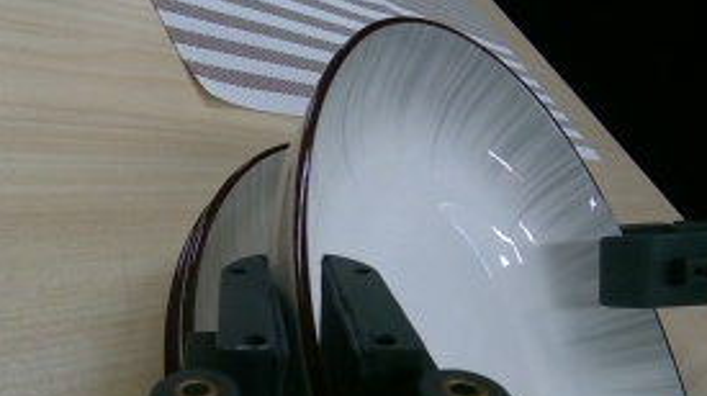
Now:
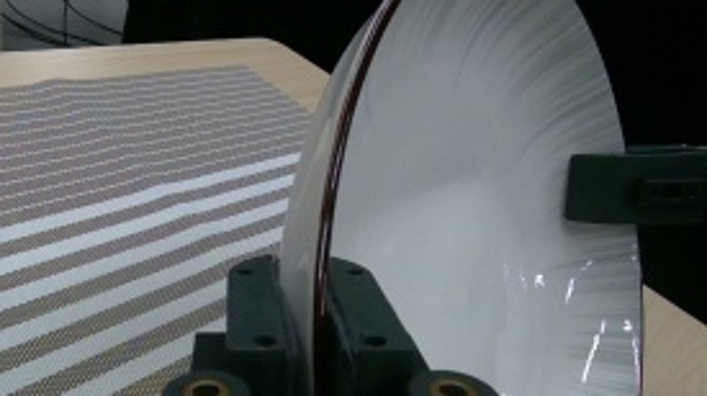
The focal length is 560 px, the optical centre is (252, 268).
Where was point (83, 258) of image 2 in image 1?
[326, 8]
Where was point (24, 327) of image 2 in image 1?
[290, 24]
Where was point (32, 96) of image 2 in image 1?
out of view
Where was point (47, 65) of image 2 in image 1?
out of view
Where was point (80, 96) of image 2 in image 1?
out of view
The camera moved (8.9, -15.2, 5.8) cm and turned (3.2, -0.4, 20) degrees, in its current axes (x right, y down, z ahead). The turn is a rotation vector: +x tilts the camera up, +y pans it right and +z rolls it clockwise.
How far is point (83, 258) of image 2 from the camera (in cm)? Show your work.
Same point in image 1: (326, 8)
Lens distortion: small
Without the rotation = (326, 8) rotated by (-3.2, 0.4, -20) degrees = (242, 35)
Shift in y = 35 - 258 = -223 px
Pixels from centre = 35 - 268 = -233 px
Depth = (focal length * move down - pixels from centre * move ahead) / shift = (560 * (-15.2) - (-233) * 5.8) / (-223) = (-8512 - (-1351.4)) / (-223) = -7160.6 / (-223) = 32.1 cm
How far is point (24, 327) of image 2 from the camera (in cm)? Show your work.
Same point in image 1: (290, 24)
Lens distortion: small
Without the rotation = (290, 24) rotated by (-3.2, 0.4, -20) degrees = (214, 61)
Shift in y = 61 - 327 = -266 px
Pixels from centre = 61 - 268 = -207 px
Depth = (focal length * move down - pixels from centre * move ahead) / shift = (560 * (-15.2) - (-207) * 5.8) / (-266) = (-8512 - (-1200.6)) / (-266) = -7311.4 / (-266) = 27.5 cm
